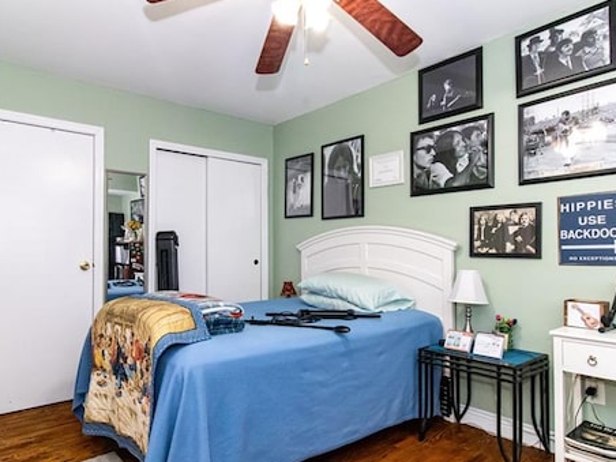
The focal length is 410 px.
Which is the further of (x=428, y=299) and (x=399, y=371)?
(x=428, y=299)

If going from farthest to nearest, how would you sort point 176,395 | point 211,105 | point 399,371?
point 211,105 → point 399,371 → point 176,395

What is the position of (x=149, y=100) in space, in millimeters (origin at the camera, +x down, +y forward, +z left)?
(-1131, 3469, 1384)

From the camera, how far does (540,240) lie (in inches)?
100

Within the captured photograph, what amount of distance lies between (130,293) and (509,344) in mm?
2776

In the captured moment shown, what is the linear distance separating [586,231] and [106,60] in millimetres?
3145

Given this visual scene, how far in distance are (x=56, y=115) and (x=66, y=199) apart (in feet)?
2.11

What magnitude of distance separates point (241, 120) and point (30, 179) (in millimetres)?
2042

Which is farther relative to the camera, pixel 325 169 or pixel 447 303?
pixel 325 169

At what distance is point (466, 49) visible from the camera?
2901 millimetres

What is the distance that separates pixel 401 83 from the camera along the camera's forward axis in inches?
128

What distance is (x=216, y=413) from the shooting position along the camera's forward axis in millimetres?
1584

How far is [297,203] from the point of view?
4.10m

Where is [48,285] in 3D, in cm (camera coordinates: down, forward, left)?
(40, 284, 193)

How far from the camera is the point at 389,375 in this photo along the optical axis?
2360mm

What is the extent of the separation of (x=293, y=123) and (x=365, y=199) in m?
1.26

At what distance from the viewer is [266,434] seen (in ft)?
5.79

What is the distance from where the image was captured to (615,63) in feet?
7.67

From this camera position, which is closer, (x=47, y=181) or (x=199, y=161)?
(x=47, y=181)

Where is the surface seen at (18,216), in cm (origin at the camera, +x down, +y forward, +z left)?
(-11, 273, 208)

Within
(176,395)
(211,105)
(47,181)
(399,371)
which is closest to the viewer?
(176,395)

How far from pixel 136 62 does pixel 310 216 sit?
1.97 m

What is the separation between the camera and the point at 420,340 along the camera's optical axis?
259 cm
